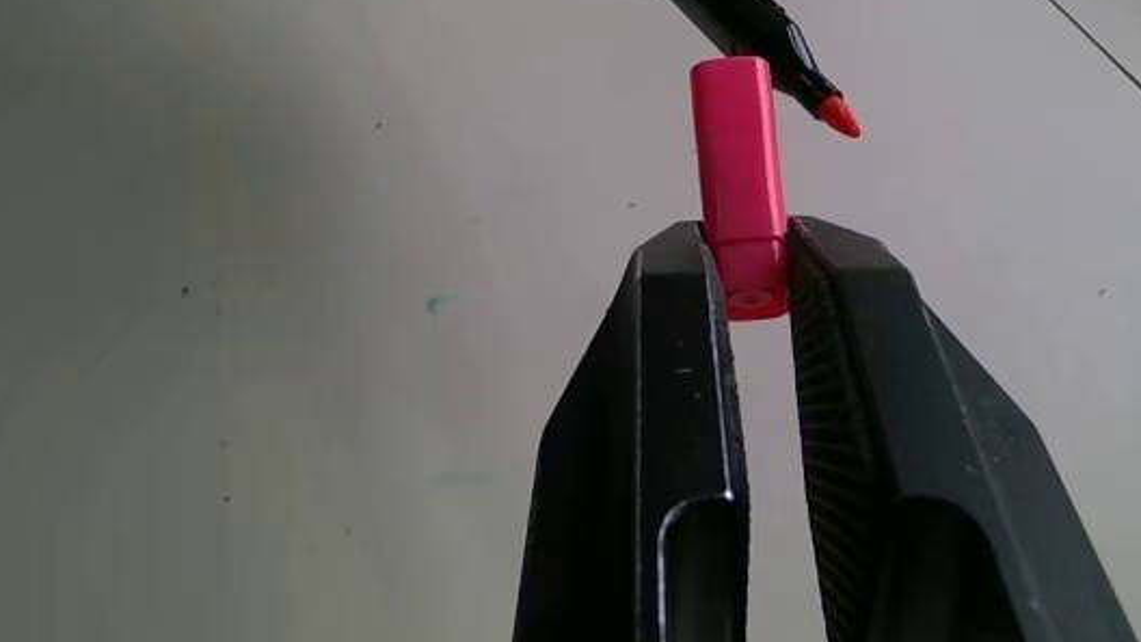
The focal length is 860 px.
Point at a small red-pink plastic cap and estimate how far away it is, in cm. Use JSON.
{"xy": [733, 102], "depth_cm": 10.5}
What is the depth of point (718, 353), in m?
0.070
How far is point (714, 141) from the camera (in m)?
0.103
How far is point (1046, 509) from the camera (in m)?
0.061
